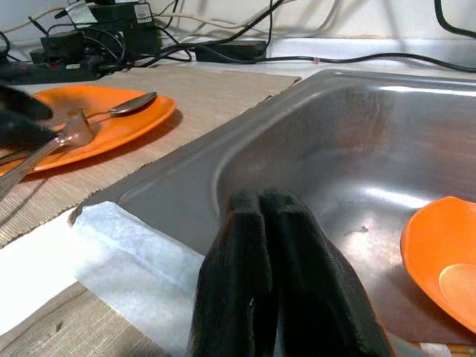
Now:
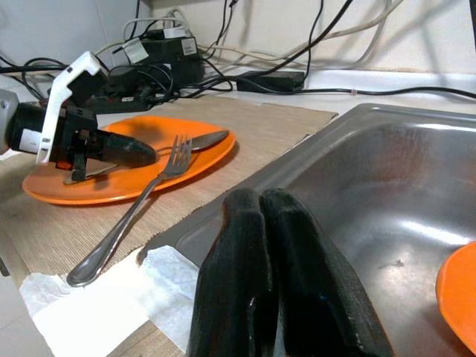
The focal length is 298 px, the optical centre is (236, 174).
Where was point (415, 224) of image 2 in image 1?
[377, 190]
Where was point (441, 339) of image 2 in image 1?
[404, 297]
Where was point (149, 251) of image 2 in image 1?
[84, 209]
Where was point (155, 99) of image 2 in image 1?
[106, 67]
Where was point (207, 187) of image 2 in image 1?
[158, 144]
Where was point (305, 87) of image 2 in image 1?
[267, 55]
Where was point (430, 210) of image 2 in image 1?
[392, 175]
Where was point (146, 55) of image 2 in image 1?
[95, 21]
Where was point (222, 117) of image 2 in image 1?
[179, 84]
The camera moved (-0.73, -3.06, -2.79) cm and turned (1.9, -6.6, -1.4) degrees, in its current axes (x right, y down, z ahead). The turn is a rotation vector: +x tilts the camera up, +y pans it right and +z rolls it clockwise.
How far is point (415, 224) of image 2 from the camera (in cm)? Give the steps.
Match in image 1: (377, 190)
Lens distortion: small
Without the rotation = (377, 190) rotated by (-1.9, 6.6, 1.4) degrees = (421, 205)
Parallax in y = 205 - 224 = -19 px
Pixels from centre = 205 - 174 = 31 px
Depth = (focal length × move down - pixels from centre × move ahead) / parallax = (298 × (-3.06) - 31 × (-2.79)) / (-19) = (-911.88 - (-86.49)) / (-19) = -825.39 / (-19) = 43.4 cm
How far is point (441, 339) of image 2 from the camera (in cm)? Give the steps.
Match in image 1: (404, 297)
Lens distortion: small
Without the rotation = (404, 297) rotated by (-1.9, 6.6, 1.4) degrees = (452, 324)
Parallax in y = 324 - 339 = -15 px
Pixels from centre = 324 - 174 = 150 px
Depth = (focal length × move down - pixels from centre × move ahead) / parallax = (298 × (-3.06) - 150 × (-2.79)) / (-15) = (-911.88 - (-418.5)) / (-15) = -493.38 / (-15) = 32.9 cm
